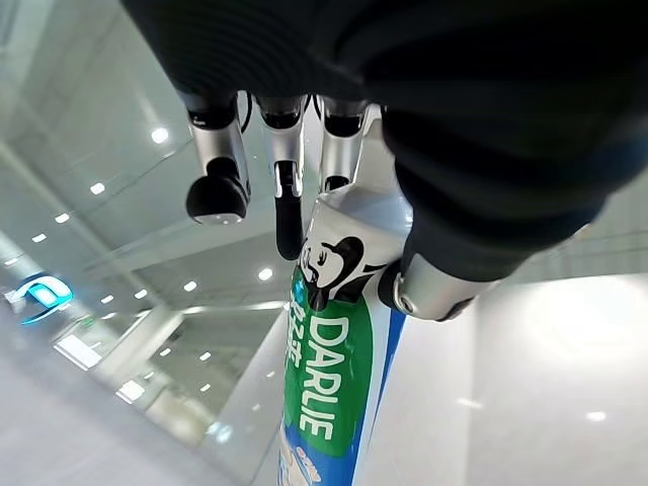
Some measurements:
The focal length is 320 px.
[request] Measure how much further back the spot at pixel [302, 352] is relative to the spot at pixel [363, 210].
[reply] 1.0 in.
[request] Quick one: the spot at pixel [331, 393] nearer the lens than the spot at pixel [609, 97]? True or false?
[reply] False.
[request] The spot at pixel [592, 90] or the spot at pixel [352, 255], which one's closer?
[reply] The spot at pixel [592, 90].
[request] Distance of the spot at pixel [388, 228] from the lens?
[reply] 3.9 in.
[request] From the spot at pixel [302, 352], how far is the spot at pixel [609, 97]?
[reply] 4.6 in.
[request] Find the real distance, not the image one, between the spot at pixel [352, 255] and the spot at pixel [331, 393].
[reply] 2.5 in.
